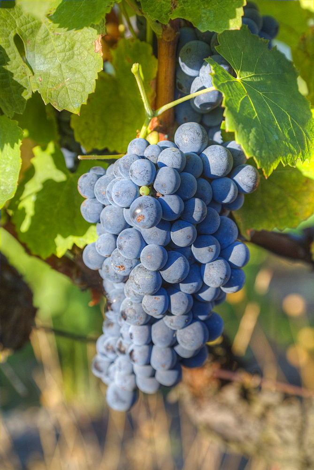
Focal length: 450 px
What distance separates the blue grape seen at (x=204, y=97) from the camera?
Options: 20.0in | 10.3in | 5.3in | 2.7in
10.3in
Camera-to-green leaf seen at (x=50, y=206) range?
Options: 20.4in | 12.4in
12.4in
Now find how far the green leaf seen at (x=50, y=206) is from the grape bunch seen at (x=164, y=256).
Options: 2.6in | 4.4in
4.4in
Depth reading at the grape bunch seen at (x=164, y=256)?
Options: 37.1in | 18.8in | 73.5in | 9.5in
9.5in
